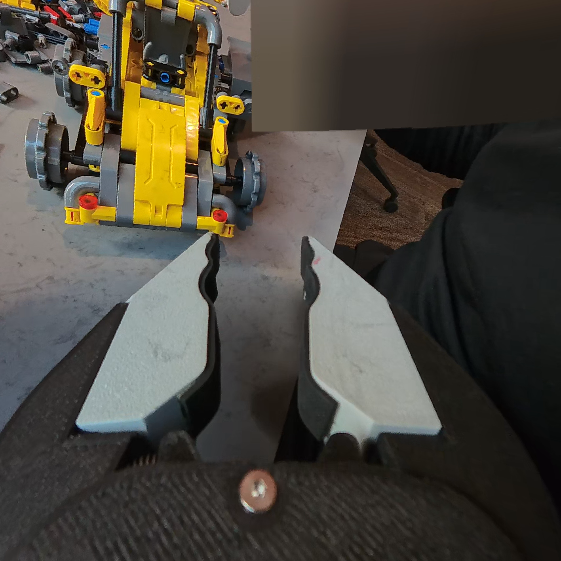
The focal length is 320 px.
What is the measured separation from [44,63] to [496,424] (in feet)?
1.07

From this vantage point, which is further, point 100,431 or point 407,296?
point 407,296

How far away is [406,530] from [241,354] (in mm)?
126

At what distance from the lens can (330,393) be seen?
7.0 centimetres

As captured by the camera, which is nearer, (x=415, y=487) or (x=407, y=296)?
(x=415, y=487)

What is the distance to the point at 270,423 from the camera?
0.16 meters

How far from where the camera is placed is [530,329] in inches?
6.82

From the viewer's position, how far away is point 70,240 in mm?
163

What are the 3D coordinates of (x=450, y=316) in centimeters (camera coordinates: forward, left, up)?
(23.5, -11.9, -2.5)

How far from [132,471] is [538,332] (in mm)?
193

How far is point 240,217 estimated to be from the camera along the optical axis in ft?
0.72

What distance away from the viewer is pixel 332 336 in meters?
0.08

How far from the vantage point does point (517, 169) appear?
0.642 ft

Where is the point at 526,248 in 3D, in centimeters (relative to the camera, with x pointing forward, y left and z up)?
(17.7, -13.0, 1.8)

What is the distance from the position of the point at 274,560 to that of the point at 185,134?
183 millimetres

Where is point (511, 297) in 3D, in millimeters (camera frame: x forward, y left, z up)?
(180, -123, -8)

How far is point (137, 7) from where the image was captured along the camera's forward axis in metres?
0.16

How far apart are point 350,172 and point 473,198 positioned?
4.34 inches

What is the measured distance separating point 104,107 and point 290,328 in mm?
154

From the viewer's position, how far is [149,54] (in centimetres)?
17.3
